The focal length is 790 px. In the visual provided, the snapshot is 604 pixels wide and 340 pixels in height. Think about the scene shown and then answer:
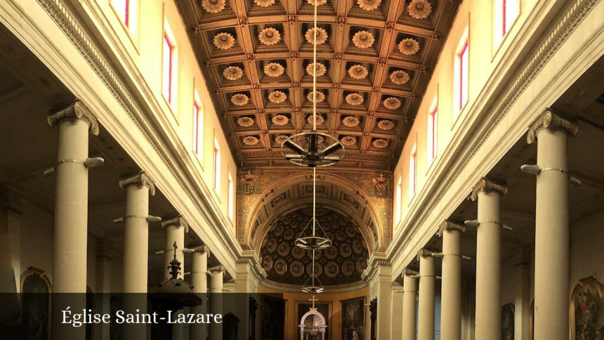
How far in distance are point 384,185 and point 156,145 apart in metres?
15.2

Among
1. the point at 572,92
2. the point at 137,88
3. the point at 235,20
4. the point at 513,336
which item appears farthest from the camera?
the point at 513,336

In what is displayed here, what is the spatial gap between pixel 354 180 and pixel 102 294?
1123cm

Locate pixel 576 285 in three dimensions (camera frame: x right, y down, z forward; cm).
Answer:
(643, 271, 1839)

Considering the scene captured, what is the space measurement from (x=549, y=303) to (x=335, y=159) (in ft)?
24.1

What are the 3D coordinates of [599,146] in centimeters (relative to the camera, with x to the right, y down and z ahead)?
(538, -43, 1420)

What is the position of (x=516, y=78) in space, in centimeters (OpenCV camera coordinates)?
(346, -148, 1266)

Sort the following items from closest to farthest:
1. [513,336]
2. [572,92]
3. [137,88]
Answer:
[572,92] < [137,88] < [513,336]

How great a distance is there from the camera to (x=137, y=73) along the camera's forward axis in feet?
45.0

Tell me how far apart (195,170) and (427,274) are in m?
6.87

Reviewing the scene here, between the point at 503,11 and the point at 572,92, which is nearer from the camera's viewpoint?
the point at 572,92

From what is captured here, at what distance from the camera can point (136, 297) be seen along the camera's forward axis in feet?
47.8

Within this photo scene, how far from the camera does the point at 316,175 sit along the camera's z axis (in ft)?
99.6

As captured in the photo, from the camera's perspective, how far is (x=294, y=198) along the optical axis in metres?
33.6

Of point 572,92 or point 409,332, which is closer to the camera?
point 572,92

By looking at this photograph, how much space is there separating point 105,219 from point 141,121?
7.23 meters

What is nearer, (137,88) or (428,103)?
(137,88)

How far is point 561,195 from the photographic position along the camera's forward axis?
434 inches

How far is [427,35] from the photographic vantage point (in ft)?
65.0

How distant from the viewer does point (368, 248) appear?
111ft

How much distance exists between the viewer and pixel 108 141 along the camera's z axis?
43.0 feet

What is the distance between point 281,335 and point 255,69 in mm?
20073

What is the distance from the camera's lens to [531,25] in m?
11.4
